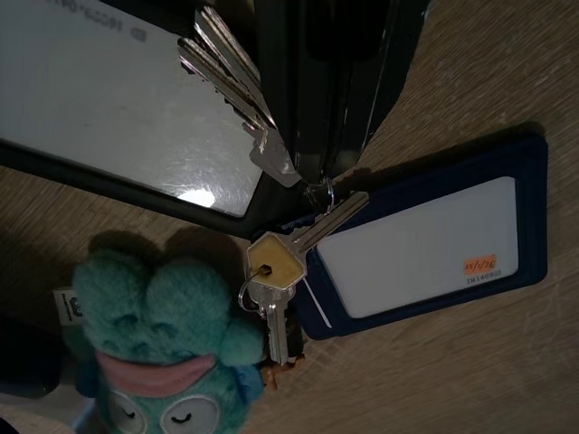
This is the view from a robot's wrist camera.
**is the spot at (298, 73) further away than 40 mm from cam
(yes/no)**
yes

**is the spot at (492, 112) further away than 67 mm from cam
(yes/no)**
yes

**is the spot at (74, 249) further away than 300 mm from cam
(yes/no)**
no

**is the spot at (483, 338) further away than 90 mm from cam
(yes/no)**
yes

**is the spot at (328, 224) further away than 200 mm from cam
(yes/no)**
no

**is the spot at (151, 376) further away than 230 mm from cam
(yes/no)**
no

